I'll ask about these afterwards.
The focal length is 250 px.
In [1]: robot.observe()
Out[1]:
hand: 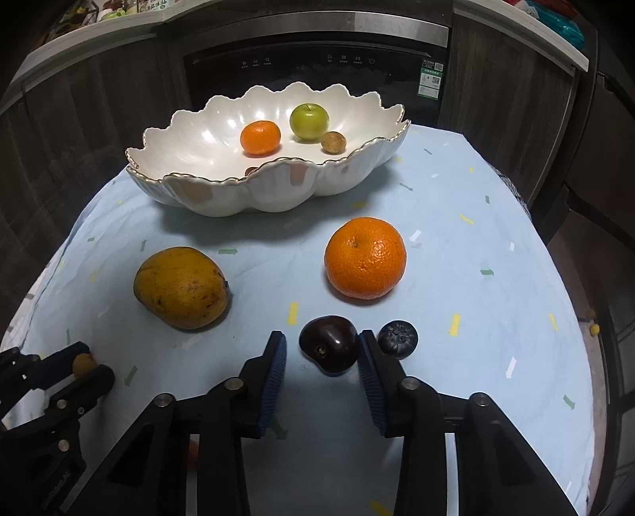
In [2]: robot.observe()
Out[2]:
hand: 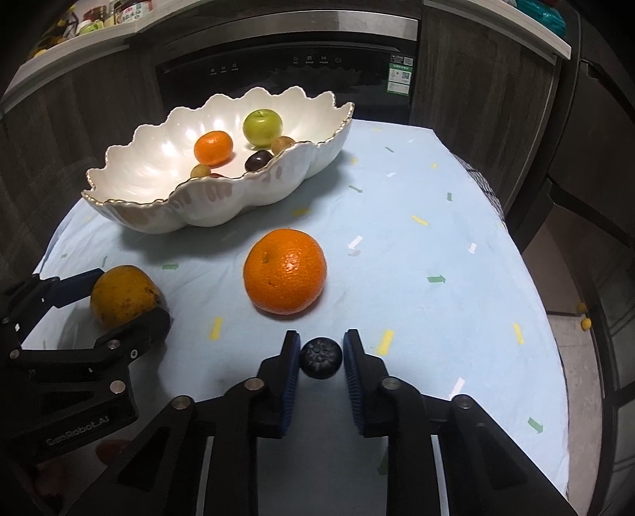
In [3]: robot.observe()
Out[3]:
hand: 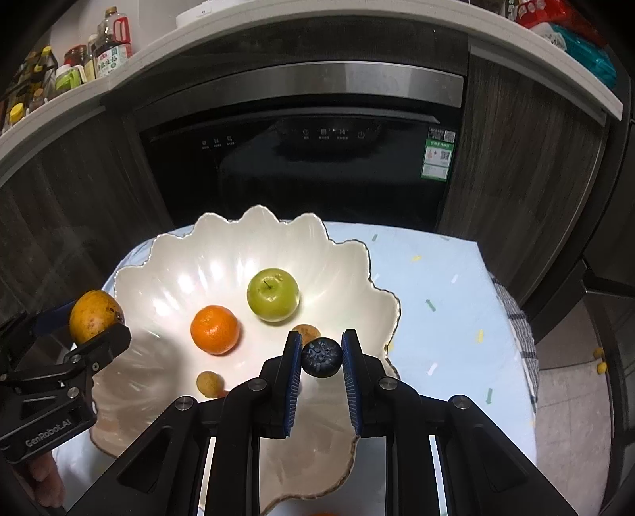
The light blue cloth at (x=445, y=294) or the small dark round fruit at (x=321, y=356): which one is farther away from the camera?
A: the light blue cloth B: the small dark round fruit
A

